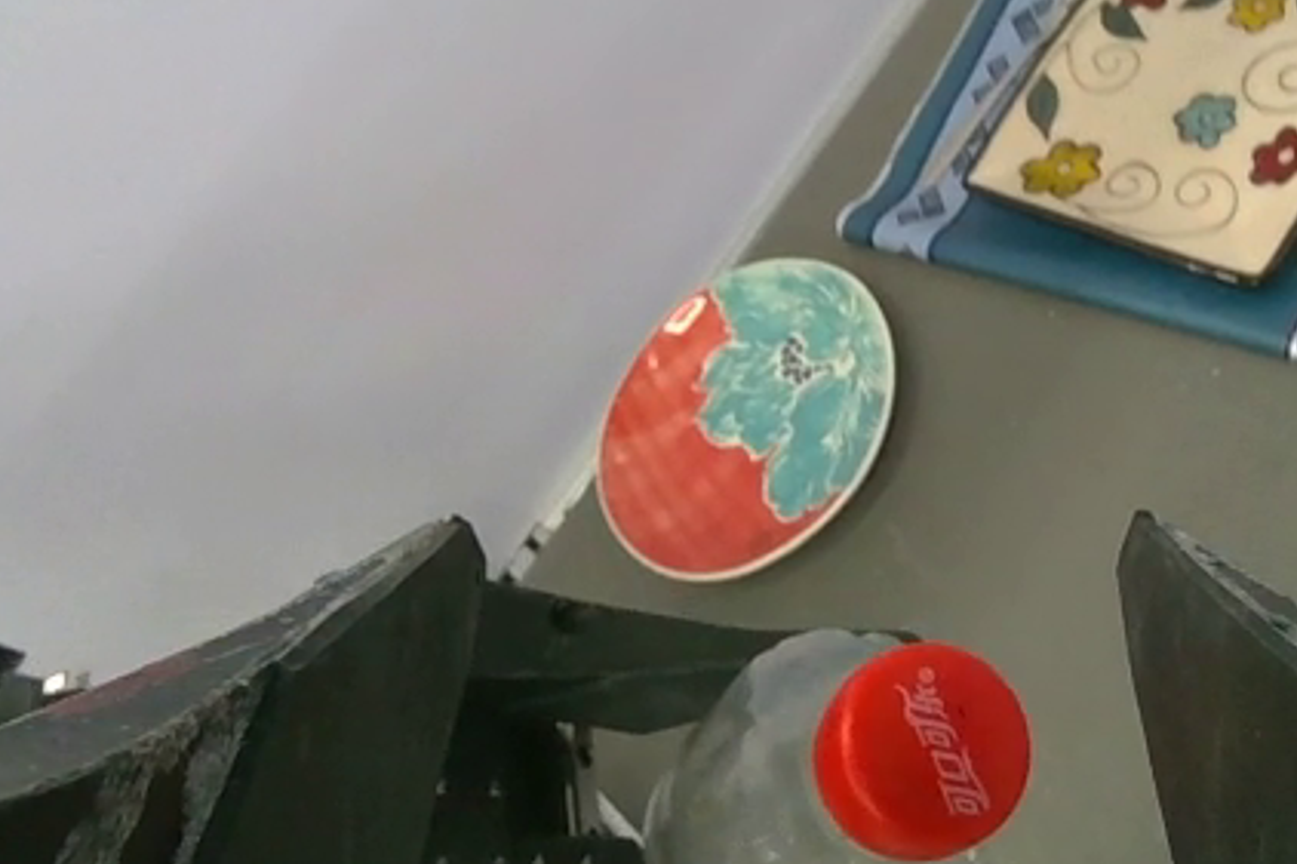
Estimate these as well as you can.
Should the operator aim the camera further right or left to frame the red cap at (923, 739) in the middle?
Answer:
Right
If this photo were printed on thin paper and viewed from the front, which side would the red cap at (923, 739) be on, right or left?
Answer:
Right
